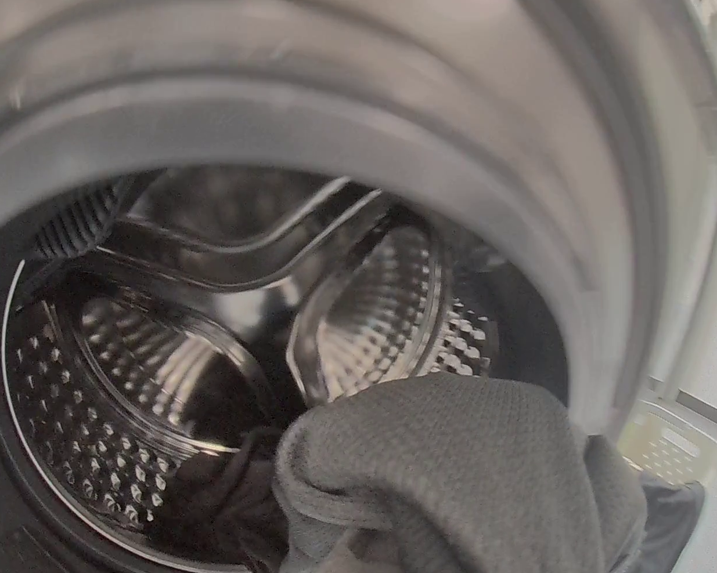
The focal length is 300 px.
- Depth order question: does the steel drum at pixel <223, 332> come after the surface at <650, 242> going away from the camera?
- yep
